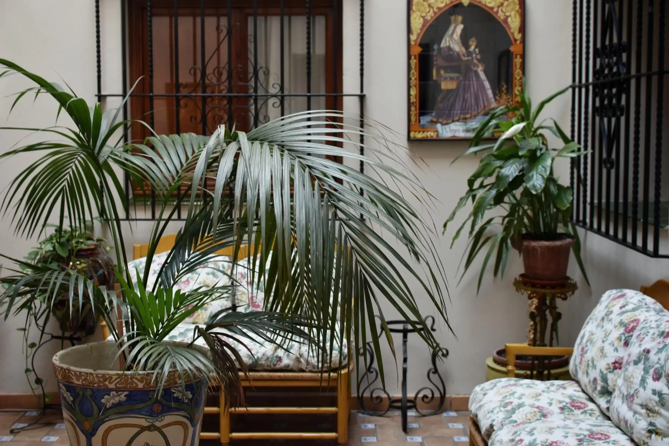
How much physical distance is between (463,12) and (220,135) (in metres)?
2.23

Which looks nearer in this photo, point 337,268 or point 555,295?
point 337,268

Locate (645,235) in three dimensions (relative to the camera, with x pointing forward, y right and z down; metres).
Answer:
(2.84, 1.19, 0.05)

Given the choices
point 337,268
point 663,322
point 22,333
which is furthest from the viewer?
point 22,333

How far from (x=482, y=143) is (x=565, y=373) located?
1.29m

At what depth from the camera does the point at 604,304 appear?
2.94m

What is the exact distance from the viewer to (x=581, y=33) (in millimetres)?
3682

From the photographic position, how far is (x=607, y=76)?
3.34 metres

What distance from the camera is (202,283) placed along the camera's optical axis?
3.71 meters

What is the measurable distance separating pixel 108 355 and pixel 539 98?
8.72 ft

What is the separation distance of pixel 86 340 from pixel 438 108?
2.28 m

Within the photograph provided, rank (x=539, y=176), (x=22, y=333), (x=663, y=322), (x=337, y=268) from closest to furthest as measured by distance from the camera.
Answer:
(x=337, y=268) < (x=663, y=322) < (x=539, y=176) < (x=22, y=333)

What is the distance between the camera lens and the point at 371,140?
13.2 feet

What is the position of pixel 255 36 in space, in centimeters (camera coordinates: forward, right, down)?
(383, -41, -96)

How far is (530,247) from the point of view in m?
3.56

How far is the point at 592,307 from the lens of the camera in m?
3.76

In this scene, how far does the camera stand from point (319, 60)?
411 cm

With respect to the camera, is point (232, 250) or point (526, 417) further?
point (232, 250)

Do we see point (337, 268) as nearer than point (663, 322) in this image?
Yes

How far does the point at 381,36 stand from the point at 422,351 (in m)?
1.73

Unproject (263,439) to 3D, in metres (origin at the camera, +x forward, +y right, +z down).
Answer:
(3.57, -0.34, 1.04)

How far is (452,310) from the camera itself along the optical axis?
13.3 feet

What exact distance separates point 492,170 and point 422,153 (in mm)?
576
